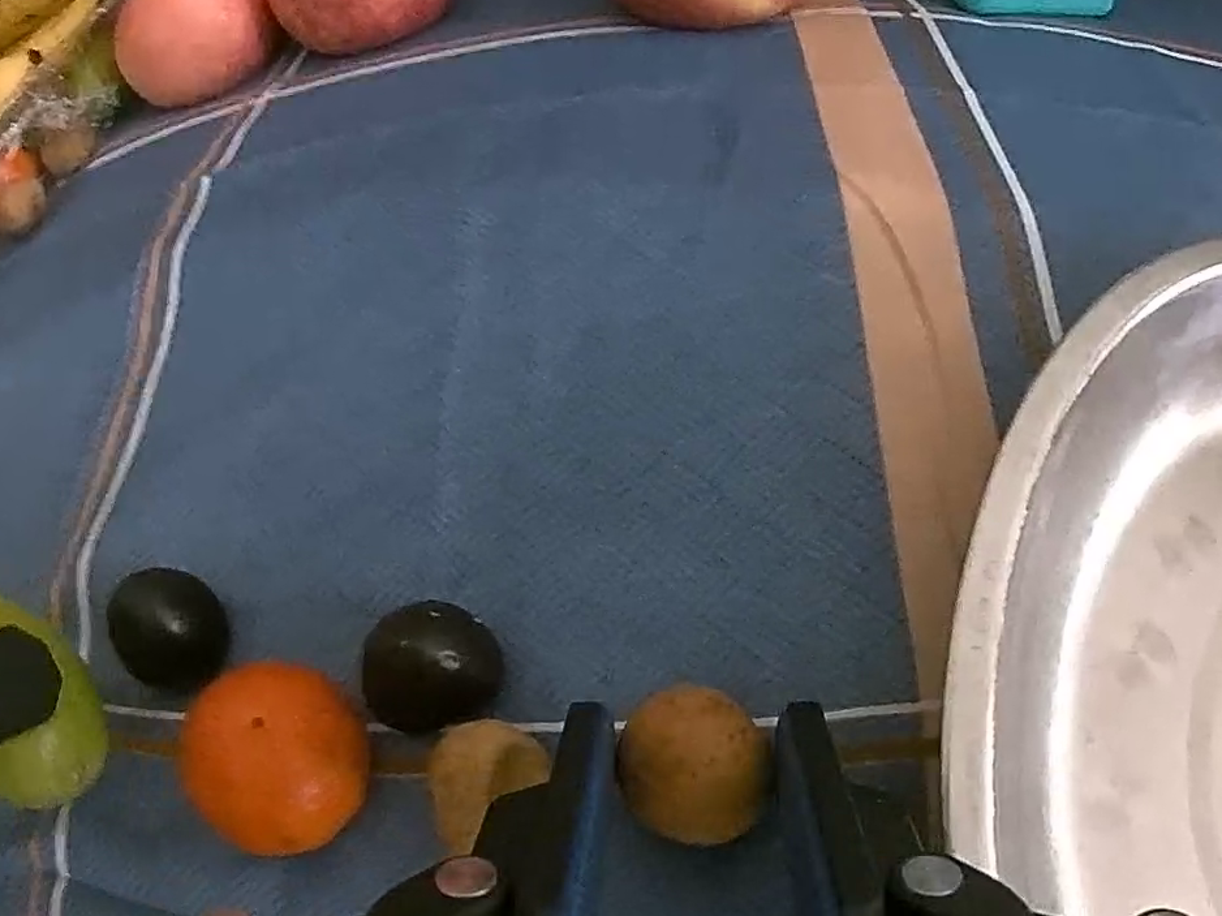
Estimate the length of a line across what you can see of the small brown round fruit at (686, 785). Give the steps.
Physical size: about 2.4 cm
Opposite edges: (669, 839), (718, 691)
Size in pixels = sqrt((718 - 669)^2 + (839 - 691)^2) = 156 px
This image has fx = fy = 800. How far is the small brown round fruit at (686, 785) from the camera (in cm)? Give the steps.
Distance from the camera = focal length * physical size / size in pixels = 800 * 2.4 / 156 = 12.3 cm
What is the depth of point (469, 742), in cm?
12.1
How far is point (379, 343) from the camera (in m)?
0.177
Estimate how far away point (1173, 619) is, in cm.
13.7
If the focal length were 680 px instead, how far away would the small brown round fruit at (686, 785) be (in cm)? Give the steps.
Distance from the camera = focal length * physical size / size in pixels = 680 * 2.4 / 156 = 10.5 cm
